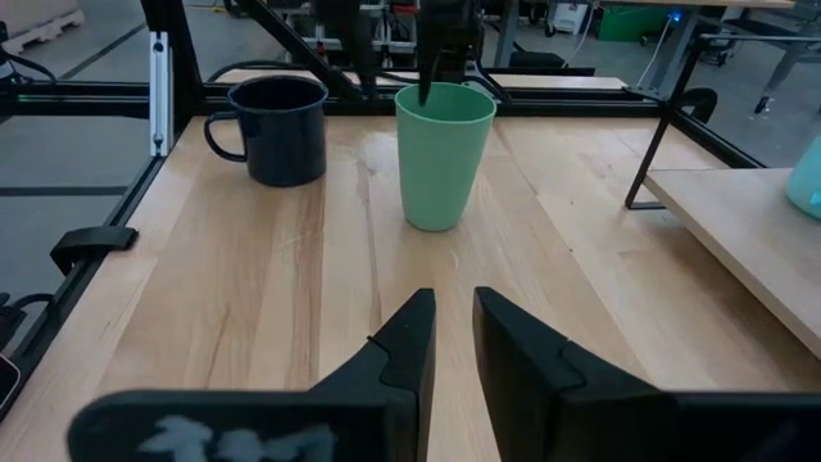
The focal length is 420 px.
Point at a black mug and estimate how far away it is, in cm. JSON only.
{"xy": [284, 127], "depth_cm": 40.1}
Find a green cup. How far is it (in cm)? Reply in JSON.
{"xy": [443, 127], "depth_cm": 32.1}
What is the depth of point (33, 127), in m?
2.172
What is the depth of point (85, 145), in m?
2.065
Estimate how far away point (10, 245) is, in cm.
148.6
